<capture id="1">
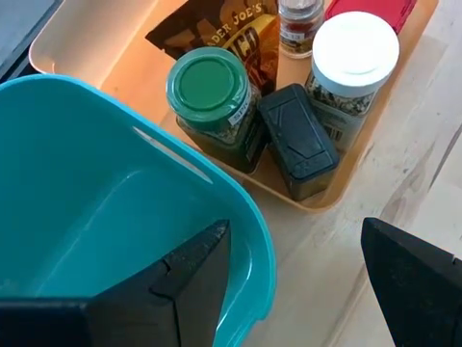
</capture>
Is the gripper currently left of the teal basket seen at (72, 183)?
No.
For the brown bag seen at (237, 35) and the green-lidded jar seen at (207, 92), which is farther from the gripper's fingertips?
The brown bag.
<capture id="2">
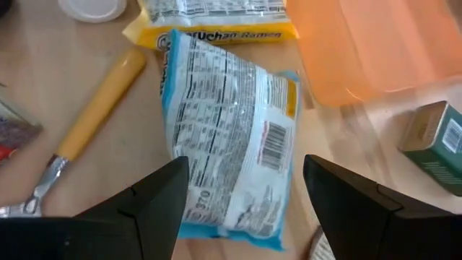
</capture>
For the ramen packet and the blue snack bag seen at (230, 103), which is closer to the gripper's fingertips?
The blue snack bag.
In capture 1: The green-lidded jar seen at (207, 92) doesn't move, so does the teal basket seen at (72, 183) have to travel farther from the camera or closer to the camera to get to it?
Closer.
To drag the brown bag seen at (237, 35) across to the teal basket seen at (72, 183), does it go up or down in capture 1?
Down.
